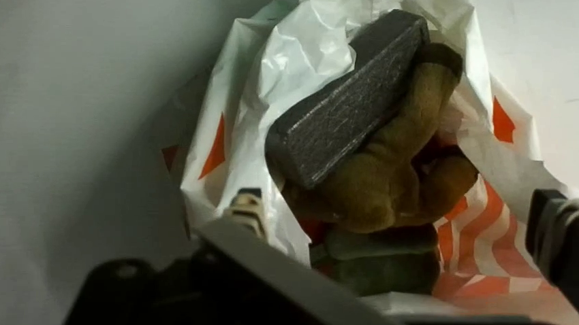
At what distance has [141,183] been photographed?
52.6cm

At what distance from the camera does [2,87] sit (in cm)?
55.9

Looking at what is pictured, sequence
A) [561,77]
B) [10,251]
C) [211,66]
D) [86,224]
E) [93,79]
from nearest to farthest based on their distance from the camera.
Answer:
[561,77] → [211,66] → [93,79] → [86,224] → [10,251]

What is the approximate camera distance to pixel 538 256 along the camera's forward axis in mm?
156

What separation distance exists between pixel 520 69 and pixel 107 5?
356mm

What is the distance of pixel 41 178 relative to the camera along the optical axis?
0.59 meters

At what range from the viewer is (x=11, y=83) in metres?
0.55

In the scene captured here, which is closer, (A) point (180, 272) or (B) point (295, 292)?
(B) point (295, 292)

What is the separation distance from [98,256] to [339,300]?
0.57 m

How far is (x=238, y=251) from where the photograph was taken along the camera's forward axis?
0.11 meters

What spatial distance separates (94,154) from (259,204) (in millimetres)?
444

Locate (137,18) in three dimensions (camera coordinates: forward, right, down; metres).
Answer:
(0.449, -0.137, -0.131)

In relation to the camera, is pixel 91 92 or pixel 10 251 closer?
pixel 91 92

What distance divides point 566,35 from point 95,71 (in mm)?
411

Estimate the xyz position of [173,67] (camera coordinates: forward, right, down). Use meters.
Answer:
(0.453, -0.105, -0.087)

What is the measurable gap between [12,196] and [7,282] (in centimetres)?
15.2

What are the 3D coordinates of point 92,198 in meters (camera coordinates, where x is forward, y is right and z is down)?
(0.569, -0.219, 0.040)

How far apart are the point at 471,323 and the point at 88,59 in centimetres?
47.8

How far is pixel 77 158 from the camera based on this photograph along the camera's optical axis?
1.813 feet

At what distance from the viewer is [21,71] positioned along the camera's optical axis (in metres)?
0.54

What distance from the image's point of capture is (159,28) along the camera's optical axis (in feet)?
1.46

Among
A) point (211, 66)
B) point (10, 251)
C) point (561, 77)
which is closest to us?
point (561, 77)

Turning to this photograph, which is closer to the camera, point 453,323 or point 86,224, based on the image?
point 453,323
